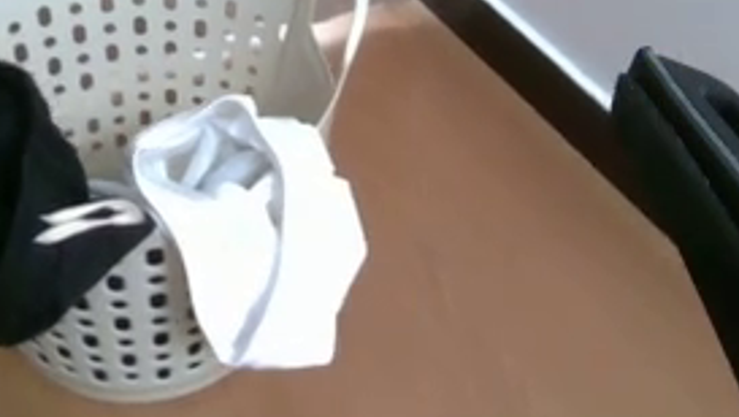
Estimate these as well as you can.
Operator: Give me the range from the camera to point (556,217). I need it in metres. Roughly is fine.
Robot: Around 1.20 meters.
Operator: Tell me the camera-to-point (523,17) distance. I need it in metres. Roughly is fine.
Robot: Around 1.32 meters.
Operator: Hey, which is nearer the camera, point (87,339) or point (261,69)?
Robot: Point (87,339).
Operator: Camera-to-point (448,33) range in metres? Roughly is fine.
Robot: Around 1.45 meters.
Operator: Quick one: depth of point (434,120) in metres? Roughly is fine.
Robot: Around 1.30 meters.
